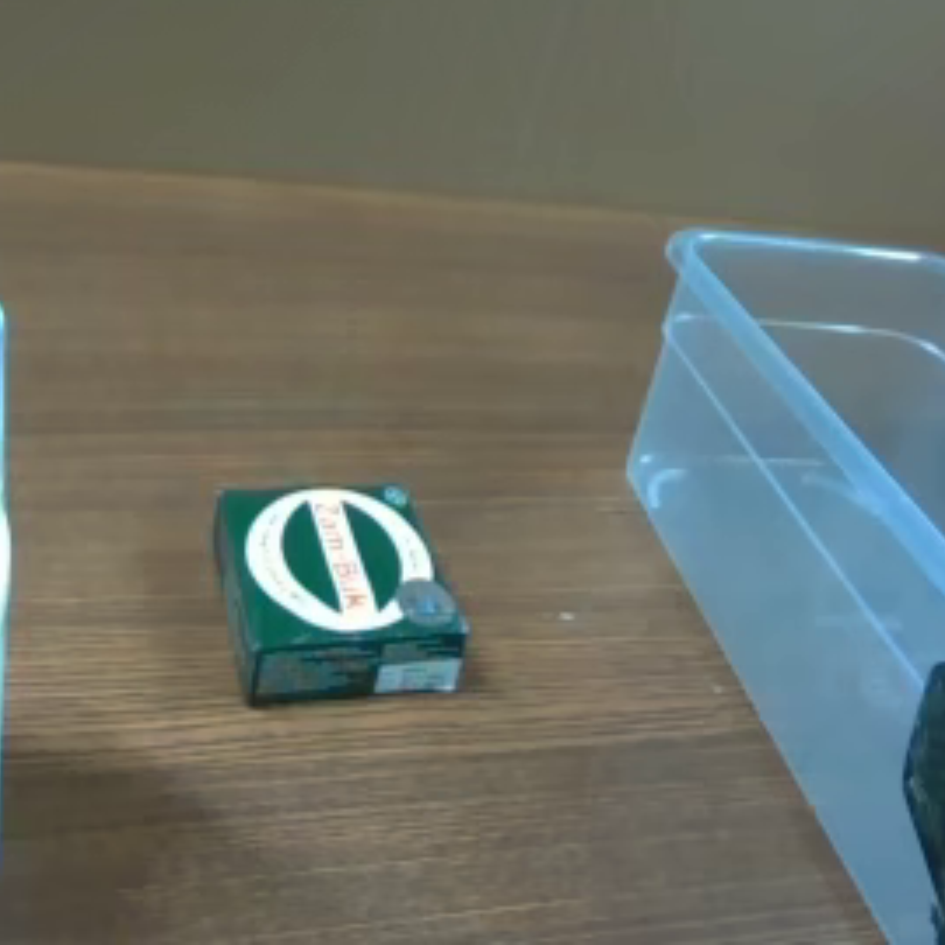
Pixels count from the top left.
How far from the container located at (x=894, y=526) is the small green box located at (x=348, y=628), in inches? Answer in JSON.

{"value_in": 5.6}

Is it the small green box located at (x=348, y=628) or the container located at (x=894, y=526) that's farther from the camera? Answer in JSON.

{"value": "small green box"}

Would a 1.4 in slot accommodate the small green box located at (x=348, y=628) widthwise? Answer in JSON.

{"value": false}

